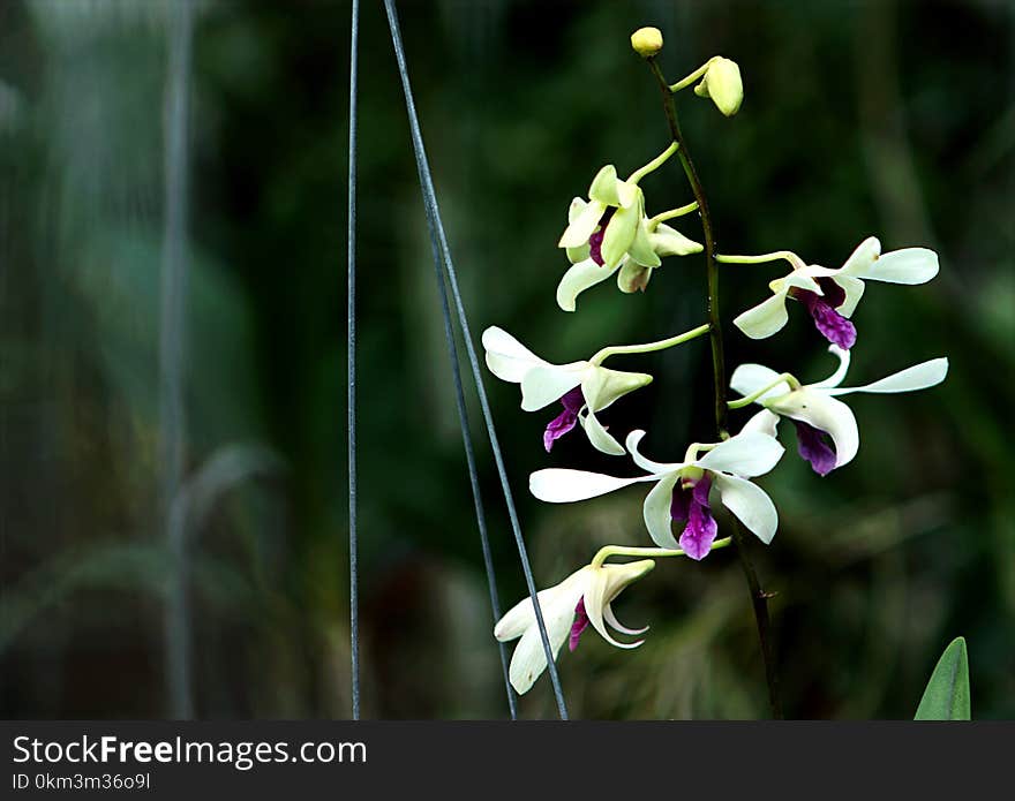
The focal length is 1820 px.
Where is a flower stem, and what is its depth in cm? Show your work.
Position in the image: (720, 390)
Edge pixels: (651, 58), (775, 717)
Size in the image = √((775 - 651)² + (717 - 58)²) = 671 px
True size ≈ 17.7 cm
Depth = focal length · true size / size in the image = 1820 · 17.7 / 671 = 48.0 cm
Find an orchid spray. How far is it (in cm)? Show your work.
Position in the image: (700, 466)
Edge pixels: (622, 645), (737, 69)
Size in the image = √((737 - 622)² + (645 - 69)²) = 587 px
True size ≈ 15.8 cm
Depth = focal length · true size / size in the image = 1820 · 15.8 / 587 = 49.0 cm
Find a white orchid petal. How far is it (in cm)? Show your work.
Position in the image: (555, 632)
Edge pixels: (514, 689), (584, 568)
Size in the image = √((584 - 514)² + (689 - 568)²) = 140 px
True size ≈ 3.8 cm
Depth = focal length · true size / size in the image = 1820 · 3.8 / 140 = 49.4 cm
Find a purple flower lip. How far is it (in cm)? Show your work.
Position in the image: (694, 518)
Edge pixels: (694, 483), (699, 560)
Size in the image = √((699 - 694)² + (560 - 483)²) = 77 px
True size ≈ 2.0 cm
Depth = focal length · true size / size in the image = 1820 · 2.0 / 77 = 47.3 cm
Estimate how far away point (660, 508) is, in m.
0.487
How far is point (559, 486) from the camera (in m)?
0.488
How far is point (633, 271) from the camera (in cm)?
49.9
